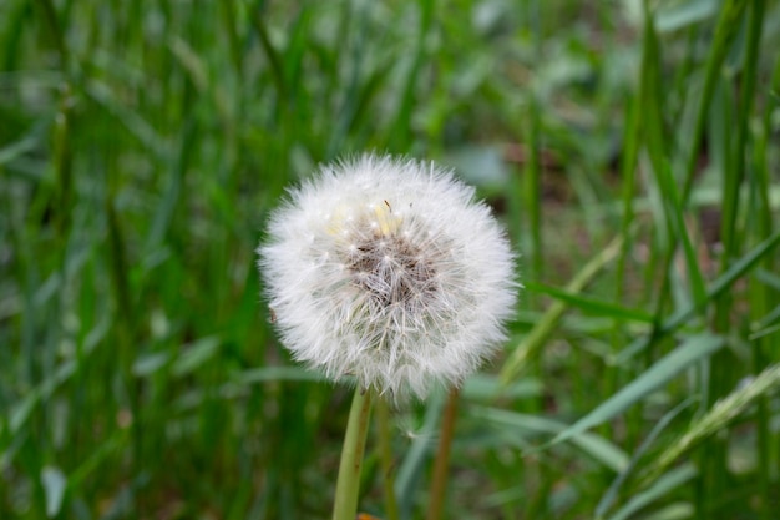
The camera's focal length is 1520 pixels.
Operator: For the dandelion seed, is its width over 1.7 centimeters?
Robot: yes
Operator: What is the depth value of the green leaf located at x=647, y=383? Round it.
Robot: 30 centimeters
